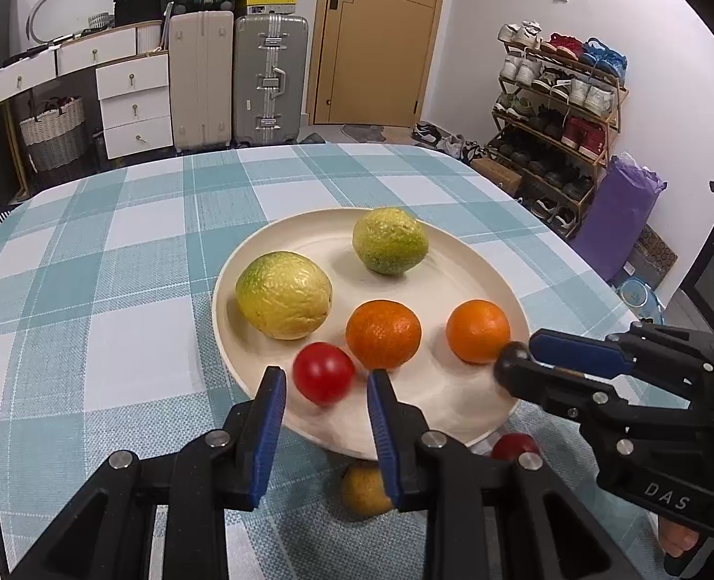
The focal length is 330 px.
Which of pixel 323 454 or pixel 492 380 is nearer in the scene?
pixel 323 454

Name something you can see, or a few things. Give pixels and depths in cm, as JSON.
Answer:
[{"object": "teal checked tablecloth", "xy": [97, 289], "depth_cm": 18.2}, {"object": "cream plate", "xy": [442, 236], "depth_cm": 25.5}]

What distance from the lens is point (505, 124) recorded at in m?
1.848

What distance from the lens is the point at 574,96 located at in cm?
115.6

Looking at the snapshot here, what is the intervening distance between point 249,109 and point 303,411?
187.7 cm

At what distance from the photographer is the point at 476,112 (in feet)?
7.720

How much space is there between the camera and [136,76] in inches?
44.60

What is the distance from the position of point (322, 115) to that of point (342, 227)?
2758 millimetres

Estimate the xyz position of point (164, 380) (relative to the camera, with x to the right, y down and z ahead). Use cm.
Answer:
(-10.3, 5.0, 15.0)

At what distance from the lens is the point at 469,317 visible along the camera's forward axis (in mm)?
182

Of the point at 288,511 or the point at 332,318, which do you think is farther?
the point at 332,318

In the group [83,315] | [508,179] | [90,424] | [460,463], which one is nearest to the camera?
[460,463]

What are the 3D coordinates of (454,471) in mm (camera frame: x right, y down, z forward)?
(23, 42, 64)

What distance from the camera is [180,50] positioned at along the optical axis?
116.1 centimetres

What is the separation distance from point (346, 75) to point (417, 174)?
2607mm

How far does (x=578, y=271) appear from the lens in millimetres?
321

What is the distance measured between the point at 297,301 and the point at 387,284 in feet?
0.297

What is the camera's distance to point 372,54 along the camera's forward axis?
233.1cm
